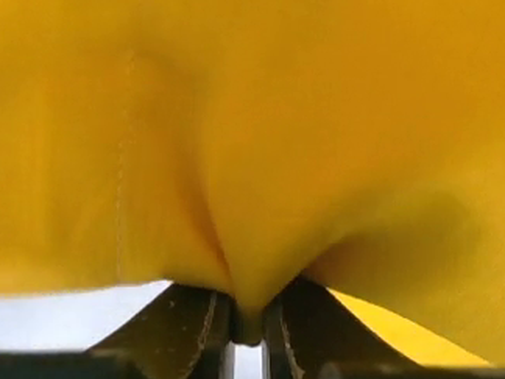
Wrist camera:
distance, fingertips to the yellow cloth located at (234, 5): 0.061 metres
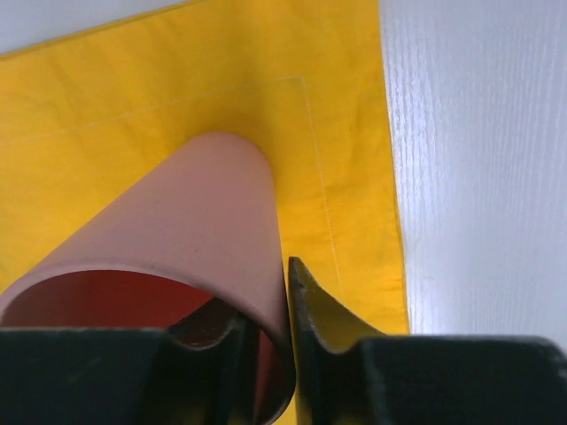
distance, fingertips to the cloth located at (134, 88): 0.122 metres
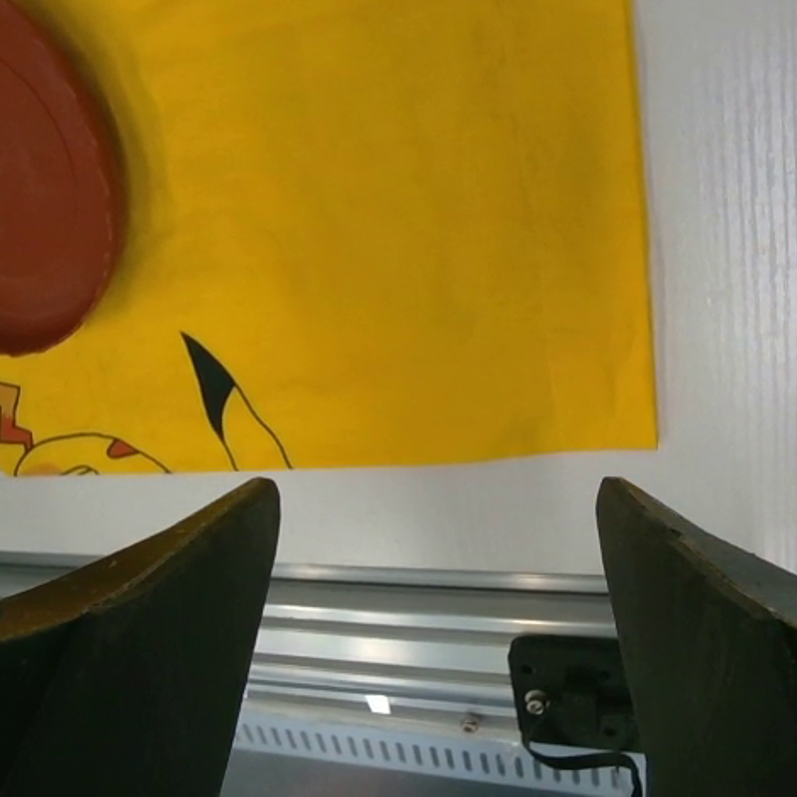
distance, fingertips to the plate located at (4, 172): 0.286 metres
